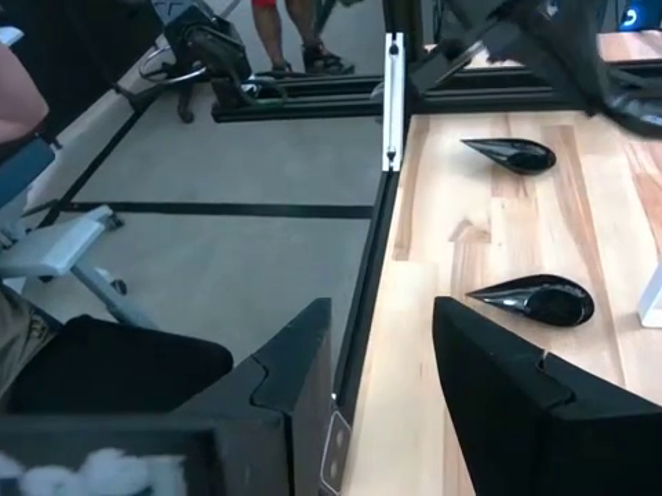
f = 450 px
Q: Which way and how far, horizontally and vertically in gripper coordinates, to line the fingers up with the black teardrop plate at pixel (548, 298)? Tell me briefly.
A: Shift 140 mm right and 104 mm down.
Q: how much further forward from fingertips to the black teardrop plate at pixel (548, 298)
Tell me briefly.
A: 214 mm forward.
